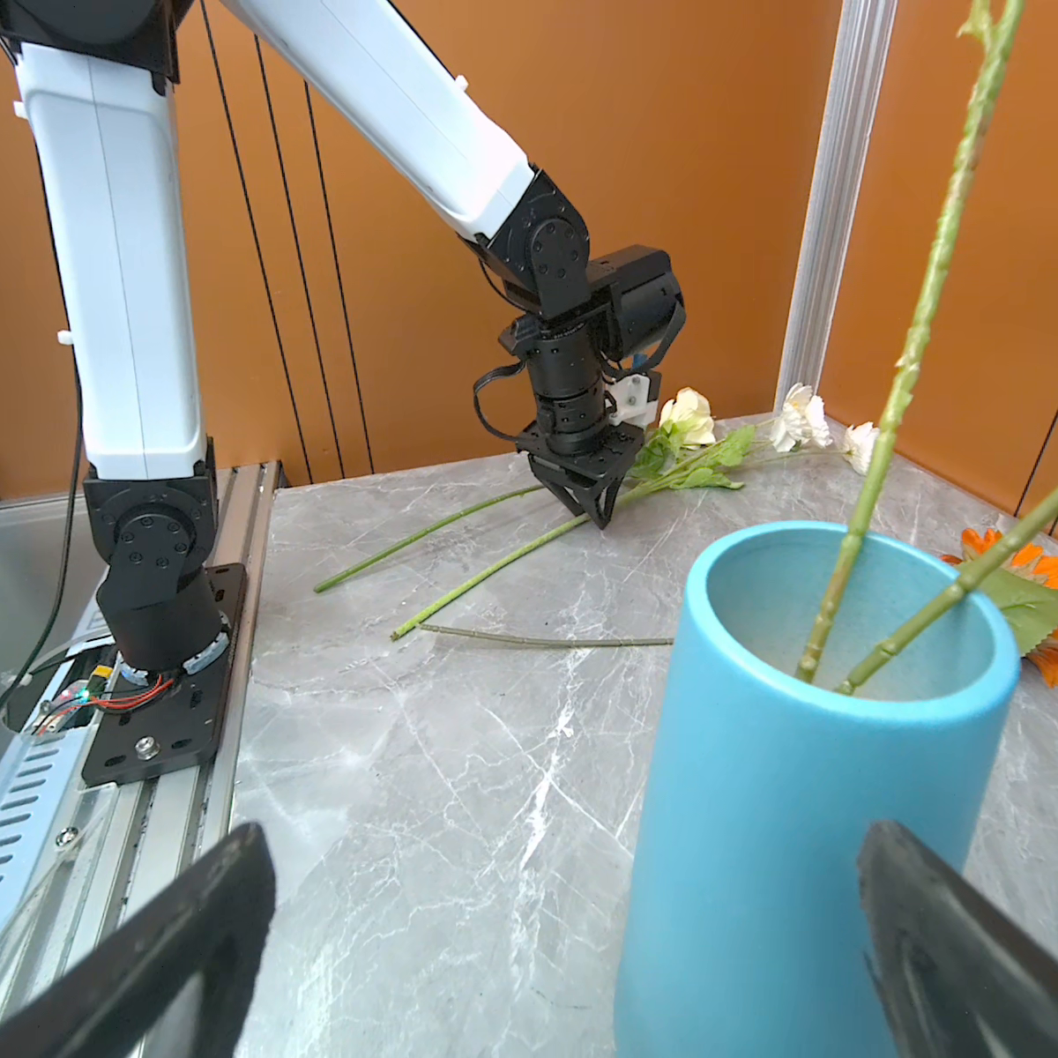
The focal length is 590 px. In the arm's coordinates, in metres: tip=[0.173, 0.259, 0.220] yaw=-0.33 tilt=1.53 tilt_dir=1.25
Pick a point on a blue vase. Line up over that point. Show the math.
Blue vase: at (820, 778)
Going straight down, the gripper lands: below the picture
Error right in the picture ≈ 0.052 m
Error up in the picture ≈ 0.021 m
Picture right, in the arm's axes = (cos(yaw), sin(yaw)) = (cos(-0.33), sin(-0.33)) = (0.946, -0.324)
Picture up, in the arm's axes = (-sin(yaw), cos(yaw)) = (0.324, 0.946)
Move = error right * picture right + error up * picture up = 0.052 * (0.946, -0.324) + 0.021 * (0.324, 0.946) = (0.056, 0.003) m
Goal = tip + move = (0.173, 0.259) + (0.056, 0.003) = (0.229, 0.262) m
Length of the move = sqrt(0.056^2 + 0.003^2) = 0.056 m
Lined up before the move (within 0.02 m)? 0.056 >= 0.02, so no
